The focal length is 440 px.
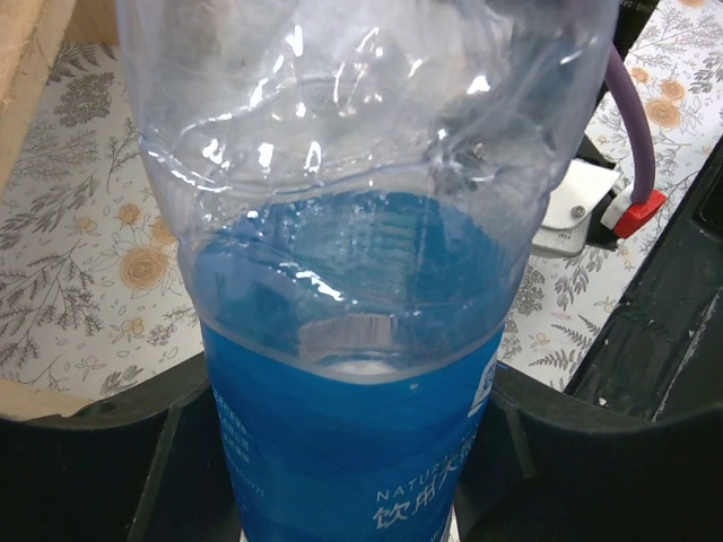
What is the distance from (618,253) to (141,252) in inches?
17.10

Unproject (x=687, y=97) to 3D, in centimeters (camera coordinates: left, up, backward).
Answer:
(-38.1, 20.2, -49.8)

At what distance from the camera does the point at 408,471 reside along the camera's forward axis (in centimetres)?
7.5

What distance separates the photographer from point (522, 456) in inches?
2.77

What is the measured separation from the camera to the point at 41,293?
0.361 m

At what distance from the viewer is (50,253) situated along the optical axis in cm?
37.4

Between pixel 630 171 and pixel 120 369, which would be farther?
pixel 630 171

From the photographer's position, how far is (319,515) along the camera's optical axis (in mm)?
79

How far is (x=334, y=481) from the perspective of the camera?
0.242ft

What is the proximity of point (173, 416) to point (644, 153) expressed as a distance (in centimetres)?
18.5

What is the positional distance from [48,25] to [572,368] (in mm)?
411

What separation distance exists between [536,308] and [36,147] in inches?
19.00

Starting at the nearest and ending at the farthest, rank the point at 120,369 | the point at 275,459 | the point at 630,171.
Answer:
the point at 275,459 < the point at 120,369 < the point at 630,171

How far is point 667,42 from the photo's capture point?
1.736ft

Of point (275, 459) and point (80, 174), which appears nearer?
point (275, 459)

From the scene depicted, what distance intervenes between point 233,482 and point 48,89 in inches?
19.62

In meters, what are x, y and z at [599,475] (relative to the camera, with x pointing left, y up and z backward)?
(-0.030, -0.025, -0.053)

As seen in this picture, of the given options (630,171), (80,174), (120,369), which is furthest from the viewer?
(630,171)

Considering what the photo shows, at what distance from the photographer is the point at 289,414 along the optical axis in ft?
0.226

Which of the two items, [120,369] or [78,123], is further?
[78,123]

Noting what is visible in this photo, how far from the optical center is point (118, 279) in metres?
0.370

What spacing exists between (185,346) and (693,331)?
441 mm

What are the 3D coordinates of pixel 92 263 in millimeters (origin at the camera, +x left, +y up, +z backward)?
(221, 10, -374)
